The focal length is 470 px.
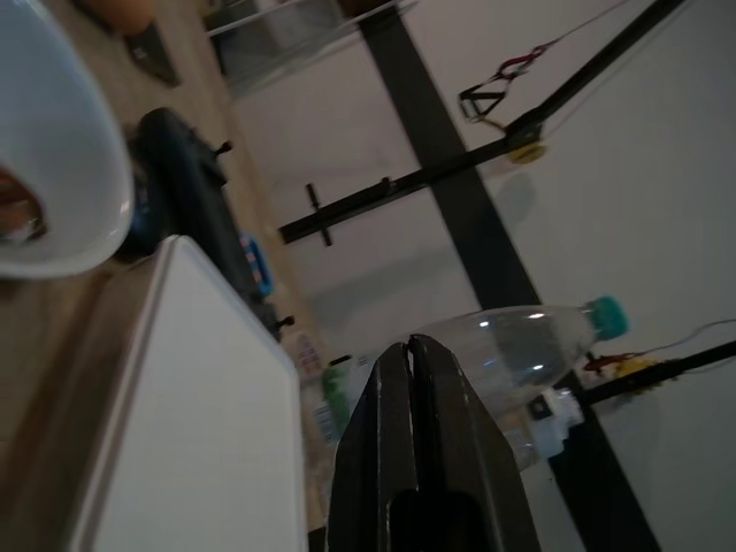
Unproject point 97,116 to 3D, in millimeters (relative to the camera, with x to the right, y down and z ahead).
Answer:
(-131, -75, 226)

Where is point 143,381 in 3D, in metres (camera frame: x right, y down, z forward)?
(-0.080, 0.039, 0.166)

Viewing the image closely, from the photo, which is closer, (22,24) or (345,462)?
(345,462)

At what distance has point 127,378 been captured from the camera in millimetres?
163

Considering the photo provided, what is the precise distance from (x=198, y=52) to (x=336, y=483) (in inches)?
28.33

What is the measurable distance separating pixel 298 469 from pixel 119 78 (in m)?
0.33

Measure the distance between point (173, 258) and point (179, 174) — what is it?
142mm

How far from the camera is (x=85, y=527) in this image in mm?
125

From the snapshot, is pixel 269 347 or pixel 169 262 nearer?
pixel 169 262

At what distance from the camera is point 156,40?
47.0 cm

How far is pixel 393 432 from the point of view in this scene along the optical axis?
73mm

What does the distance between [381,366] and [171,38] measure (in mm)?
604

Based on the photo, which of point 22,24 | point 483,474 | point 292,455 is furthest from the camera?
point 292,455

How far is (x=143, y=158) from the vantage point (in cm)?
33.5

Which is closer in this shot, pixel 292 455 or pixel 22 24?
pixel 22 24

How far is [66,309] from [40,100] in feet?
0.31

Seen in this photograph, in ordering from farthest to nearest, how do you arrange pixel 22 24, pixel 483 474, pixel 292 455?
pixel 292 455
pixel 22 24
pixel 483 474

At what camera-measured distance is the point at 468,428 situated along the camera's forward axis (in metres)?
0.07

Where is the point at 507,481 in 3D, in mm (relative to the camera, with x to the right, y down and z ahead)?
(20, 30, 67)

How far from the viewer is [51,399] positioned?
19.4cm

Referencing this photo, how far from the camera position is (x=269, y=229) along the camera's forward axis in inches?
27.26

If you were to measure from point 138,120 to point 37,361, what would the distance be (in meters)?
0.26

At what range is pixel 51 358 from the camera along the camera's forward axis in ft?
0.66
